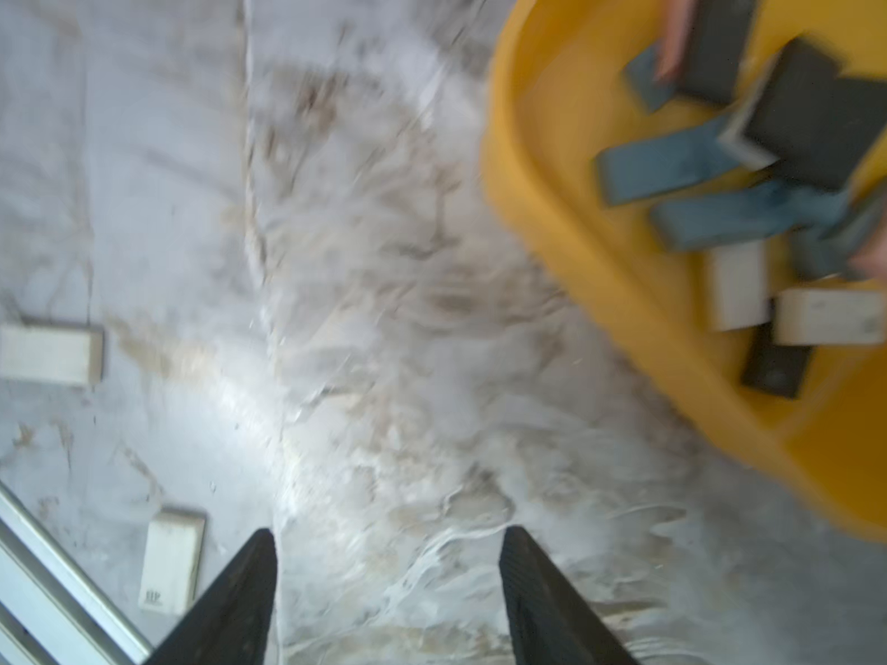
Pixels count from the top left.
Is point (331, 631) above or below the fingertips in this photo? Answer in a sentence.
Point (331, 631) appears below the fingertips in the photo.
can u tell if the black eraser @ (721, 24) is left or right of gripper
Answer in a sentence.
Relative to the gripper, the black eraser @ (721, 24) is on the right.
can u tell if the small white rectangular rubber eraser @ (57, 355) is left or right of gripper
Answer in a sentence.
Relative to the gripper, the small white rectangular rubber eraser @ (57, 355) is on the left.
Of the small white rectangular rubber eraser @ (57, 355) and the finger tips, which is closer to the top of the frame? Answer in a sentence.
The small white rectangular rubber eraser @ (57, 355) is closer to the top edge than the finger tips.
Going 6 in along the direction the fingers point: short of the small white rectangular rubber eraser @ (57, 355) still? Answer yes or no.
no
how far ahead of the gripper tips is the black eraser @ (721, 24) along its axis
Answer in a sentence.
Projected onto the approach axis, the distance from the fingertips to the black eraser @ (721, 24) comes to 0.136 m.
